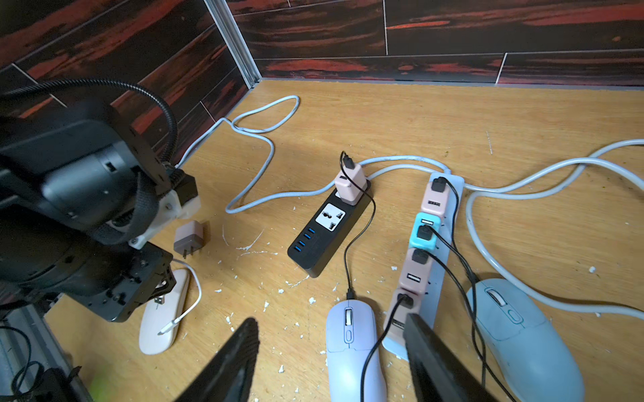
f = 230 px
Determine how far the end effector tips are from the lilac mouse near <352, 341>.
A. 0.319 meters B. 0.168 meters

B.

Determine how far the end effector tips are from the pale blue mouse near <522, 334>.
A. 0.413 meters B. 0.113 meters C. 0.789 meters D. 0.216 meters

D.

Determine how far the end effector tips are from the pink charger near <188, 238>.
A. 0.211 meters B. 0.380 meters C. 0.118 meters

B.

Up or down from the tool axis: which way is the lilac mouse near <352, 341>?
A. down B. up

A.

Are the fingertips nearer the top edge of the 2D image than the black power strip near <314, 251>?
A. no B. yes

A.

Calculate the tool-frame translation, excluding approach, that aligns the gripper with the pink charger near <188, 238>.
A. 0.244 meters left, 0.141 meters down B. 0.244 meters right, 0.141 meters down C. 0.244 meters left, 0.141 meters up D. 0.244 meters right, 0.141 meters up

A.

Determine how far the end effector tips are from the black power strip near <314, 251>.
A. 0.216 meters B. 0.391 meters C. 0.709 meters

A.

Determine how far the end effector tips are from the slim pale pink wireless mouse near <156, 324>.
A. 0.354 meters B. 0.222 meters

A.

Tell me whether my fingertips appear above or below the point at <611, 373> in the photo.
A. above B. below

A.

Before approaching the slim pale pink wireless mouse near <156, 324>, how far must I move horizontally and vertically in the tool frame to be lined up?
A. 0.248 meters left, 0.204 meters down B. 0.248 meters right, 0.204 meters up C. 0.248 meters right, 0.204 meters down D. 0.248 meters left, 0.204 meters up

A.

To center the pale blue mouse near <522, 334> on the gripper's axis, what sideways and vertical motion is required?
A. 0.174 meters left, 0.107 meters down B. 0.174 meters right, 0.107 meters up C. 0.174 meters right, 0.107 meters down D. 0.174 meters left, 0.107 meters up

C.

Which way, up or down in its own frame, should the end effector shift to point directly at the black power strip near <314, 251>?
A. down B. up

A.

